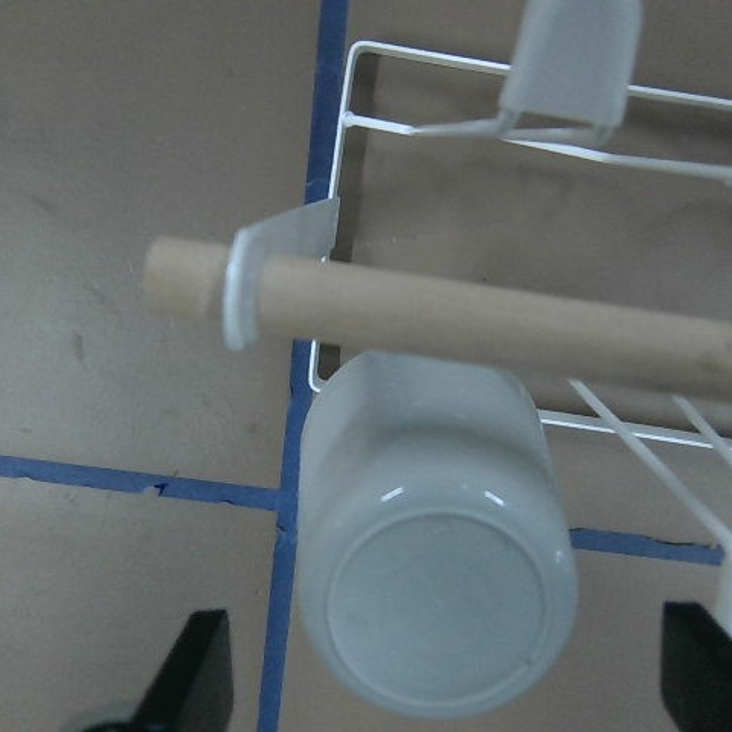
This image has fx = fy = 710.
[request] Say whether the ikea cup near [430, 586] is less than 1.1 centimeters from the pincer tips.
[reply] No
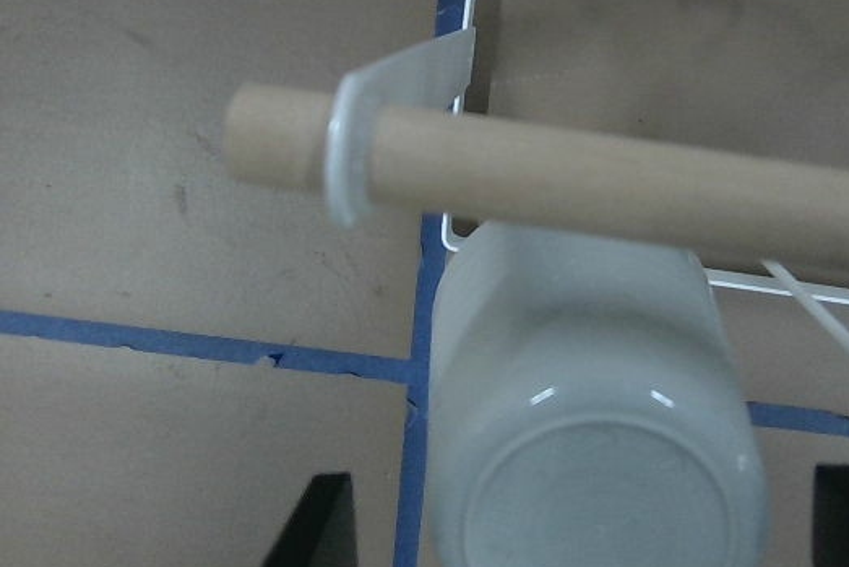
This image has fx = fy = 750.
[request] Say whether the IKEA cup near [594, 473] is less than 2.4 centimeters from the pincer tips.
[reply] No
